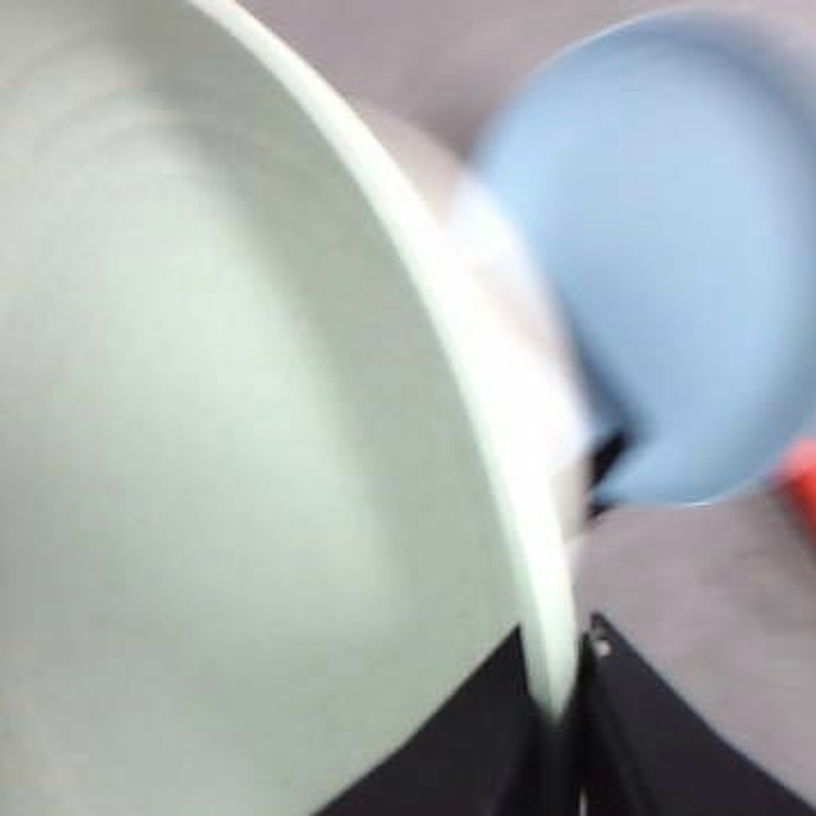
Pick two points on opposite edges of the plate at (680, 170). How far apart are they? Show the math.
Actual span ~ 18.3 cm
Edges: (624, 27), (785, 449)
Span in the image = sqrt((785 - 624)**2 + (449 - 27)**2) = 452 px
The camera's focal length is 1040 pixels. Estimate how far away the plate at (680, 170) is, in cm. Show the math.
Depth = focal length * actual span / span in the image = 1040 * 18.3 / 452 = 42.1 cm
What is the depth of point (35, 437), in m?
0.202
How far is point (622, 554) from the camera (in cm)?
49.4
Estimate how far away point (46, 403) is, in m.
0.199
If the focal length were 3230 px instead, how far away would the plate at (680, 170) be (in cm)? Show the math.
Depth = focal length * actual span / span in the image = 3230 * 18.3 / 452 = 130.8 cm
